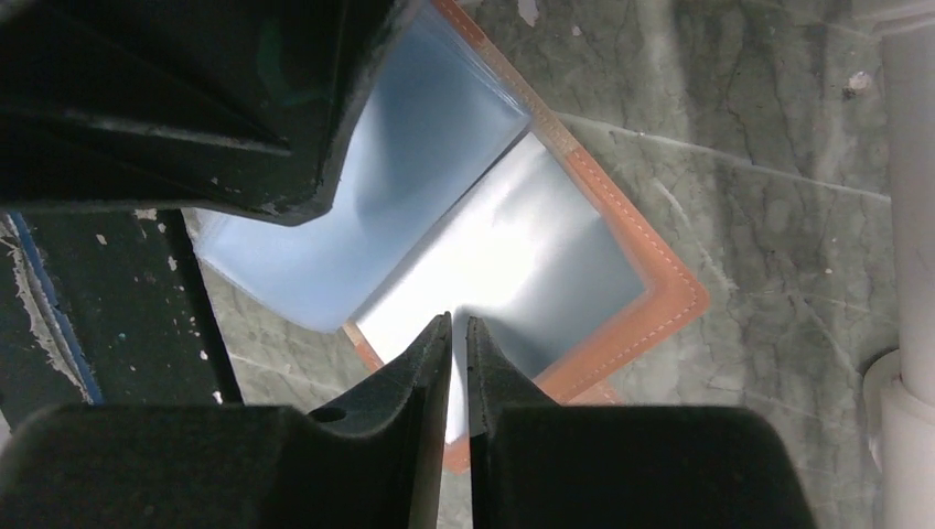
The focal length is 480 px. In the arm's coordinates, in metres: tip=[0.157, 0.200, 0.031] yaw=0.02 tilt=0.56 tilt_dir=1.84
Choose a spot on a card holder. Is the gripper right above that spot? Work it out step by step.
Card holder: at (530, 254)
Going straight down, the gripper lands at: (470, 293)
Offset right in the picture ≈ 0.021 m
Offset up in the picture ≈ 0.020 m
Picture right, in the arm's axes = (cos(yaw), sin(yaw)) = (cos(0.02), sin(0.02)) = (1.000, 0.020)
Picture up, in the arm's axes = (-sin(yaw), cos(yaw)) = (-0.020, 1.000)
Move = offset right × picture right + offset up × picture up = 0.021 × (1.000, 0.020) + 0.020 × (-0.020, 1.000) = (0.021, 0.020) m
Goal = tip + move = (0.157, 0.200) + (0.021, 0.020) = (0.178, 0.220) m
Length of the move = √(0.021² + 0.020²) = 0.029 m
Lined up (within 0.02 m)? 0.029 ≥ 0.02, so no
